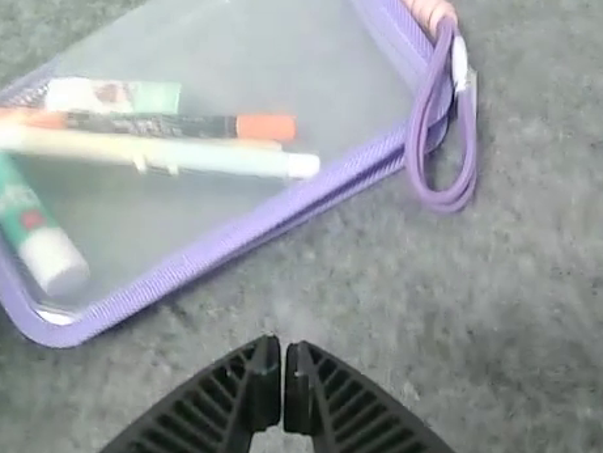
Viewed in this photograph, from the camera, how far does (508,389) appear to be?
0.733 ft

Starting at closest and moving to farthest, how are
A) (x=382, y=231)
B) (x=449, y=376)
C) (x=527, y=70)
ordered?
(x=449, y=376) < (x=382, y=231) < (x=527, y=70)

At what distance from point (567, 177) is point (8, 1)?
29.0cm

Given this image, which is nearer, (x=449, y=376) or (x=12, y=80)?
(x=449, y=376)

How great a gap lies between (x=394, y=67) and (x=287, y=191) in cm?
8.3

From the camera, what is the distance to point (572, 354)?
0.745 feet

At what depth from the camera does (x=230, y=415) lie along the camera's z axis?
0.339 feet

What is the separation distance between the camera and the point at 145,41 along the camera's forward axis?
0.304m

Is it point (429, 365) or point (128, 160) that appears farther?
point (128, 160)

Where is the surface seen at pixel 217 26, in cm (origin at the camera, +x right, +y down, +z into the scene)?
(-4.2, -9.9, 30.5)

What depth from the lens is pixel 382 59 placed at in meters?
0.290

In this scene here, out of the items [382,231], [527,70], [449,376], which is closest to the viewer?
[449,376]

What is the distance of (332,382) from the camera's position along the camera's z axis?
0.113 meters

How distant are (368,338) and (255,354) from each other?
0.119m

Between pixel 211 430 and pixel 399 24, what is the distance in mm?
248

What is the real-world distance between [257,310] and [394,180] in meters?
0.084

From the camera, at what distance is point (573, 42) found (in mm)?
286

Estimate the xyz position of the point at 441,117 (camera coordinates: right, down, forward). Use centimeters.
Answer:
(6.2, -4.9, 26.3)

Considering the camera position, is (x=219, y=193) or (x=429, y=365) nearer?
(x=429, y=365)

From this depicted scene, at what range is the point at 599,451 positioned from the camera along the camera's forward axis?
21.2cm

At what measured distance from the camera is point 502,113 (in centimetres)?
27.3

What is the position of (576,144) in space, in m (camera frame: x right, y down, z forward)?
(0.124, -0.037, 0.264)

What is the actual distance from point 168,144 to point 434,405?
165 millimetres
